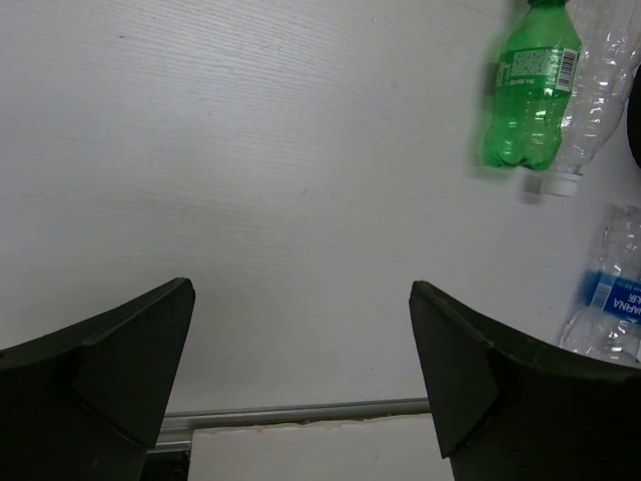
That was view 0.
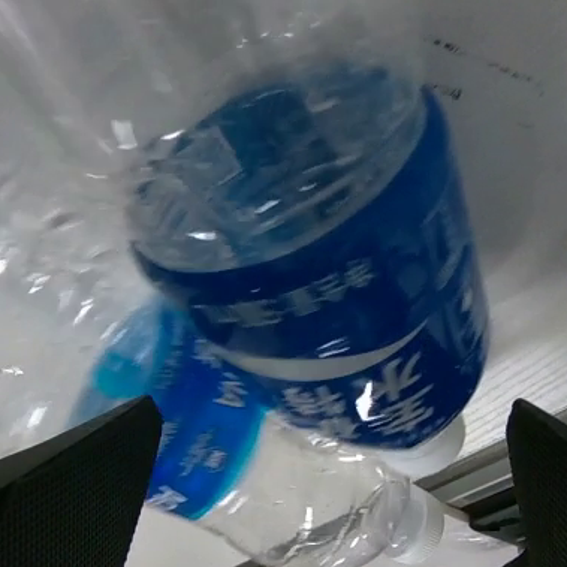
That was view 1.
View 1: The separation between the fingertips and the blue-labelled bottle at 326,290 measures 4.5 centimeters.
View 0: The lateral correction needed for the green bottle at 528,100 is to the right.
